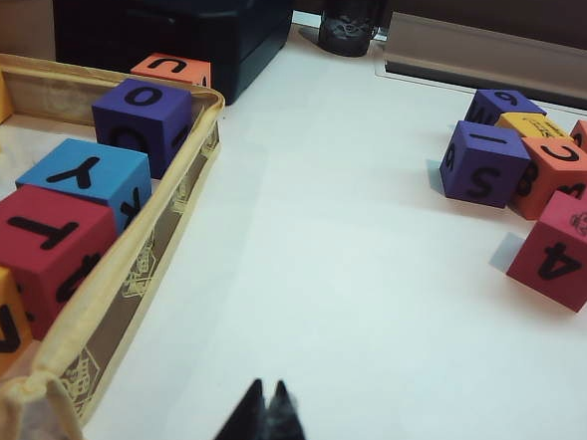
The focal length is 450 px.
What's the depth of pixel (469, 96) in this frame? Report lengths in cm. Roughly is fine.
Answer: 57 centimetres
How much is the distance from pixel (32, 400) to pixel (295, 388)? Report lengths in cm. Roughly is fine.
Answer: 11 centimetres
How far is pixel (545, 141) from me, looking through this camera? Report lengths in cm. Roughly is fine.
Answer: 38 centimetres
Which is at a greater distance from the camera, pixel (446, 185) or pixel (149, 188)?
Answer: Pixel (446, 185)
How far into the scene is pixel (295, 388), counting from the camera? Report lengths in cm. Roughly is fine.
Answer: 23 centimetres
